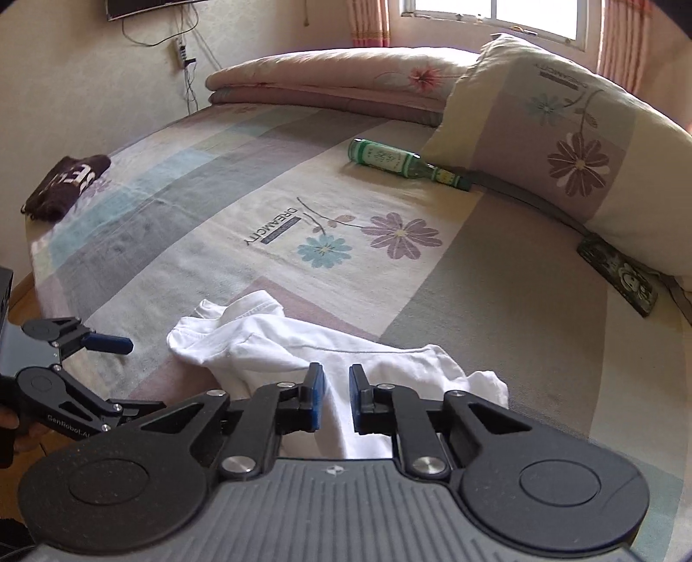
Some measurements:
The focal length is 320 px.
(1) More than 90 millimetres between the camera and the spot at (418, 359)? (Y/N)
Solution: Y
(2) Distance of the spot at (536, 132) from the lens?
Solution: around 397 millimetres
(3) Which is the far one, the spot at (365, 393) or the spot at (511, 337)?
Solution: the spot at (511, 337)
